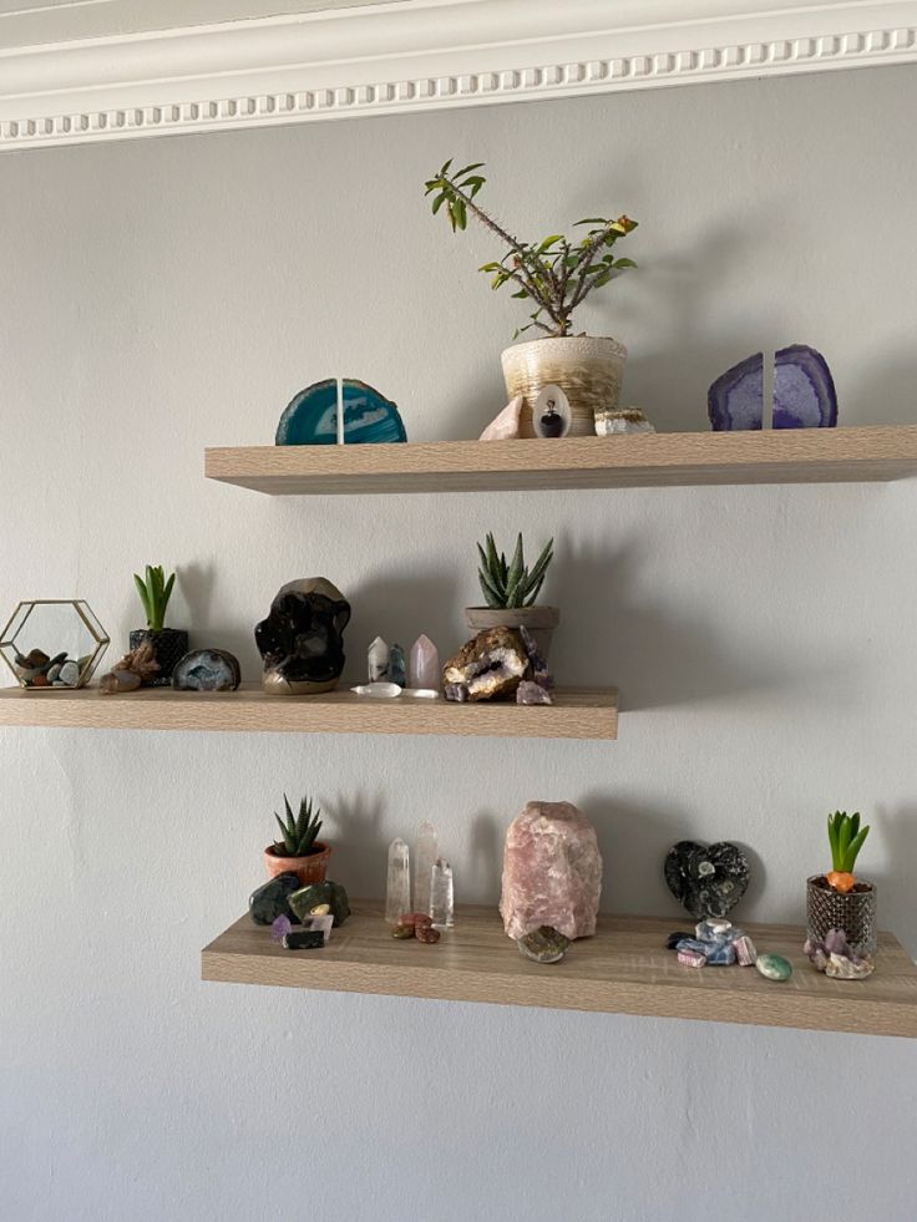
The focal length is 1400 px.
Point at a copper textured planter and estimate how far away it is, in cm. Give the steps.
Pixel: (842, 913)
Opposite edges: (806, 891), (876, 934)
Size in pixels = √((876 - 806)² + (934 - 891)²) = 82 px
Actual size ≈ 9.2 cm
Depth = focal length × actual size / size in pixels = 1400 × 9.2 / 82 = 157.1 cm
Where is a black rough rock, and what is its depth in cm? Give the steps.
Pixel: (305, 633)
Opposite edges: (293, 683), (317, 578)
Size in pixels = √((317 - 293)² + (683 - 578)²) = 108 px
Actual size ≈ 12.8 cm
Depth = focal length × actual size / size in pixels = 1400 × 12.8 / 108 = 165.9 cm
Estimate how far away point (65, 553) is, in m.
1.855
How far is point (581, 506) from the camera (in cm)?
171.4
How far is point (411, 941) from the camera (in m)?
1.636
